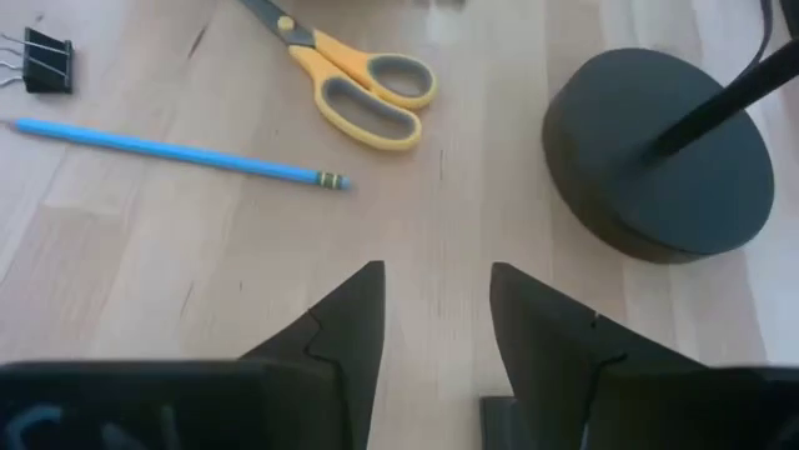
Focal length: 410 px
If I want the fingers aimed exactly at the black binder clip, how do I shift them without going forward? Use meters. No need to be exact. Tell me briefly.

Move the gripper 0.21 metres to the left and 0.06 metres up.

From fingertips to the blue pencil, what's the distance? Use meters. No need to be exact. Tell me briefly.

Looks like 0.18 metres.

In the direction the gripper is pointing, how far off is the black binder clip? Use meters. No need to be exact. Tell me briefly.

The black binder clip is 0.14 metres ahead.

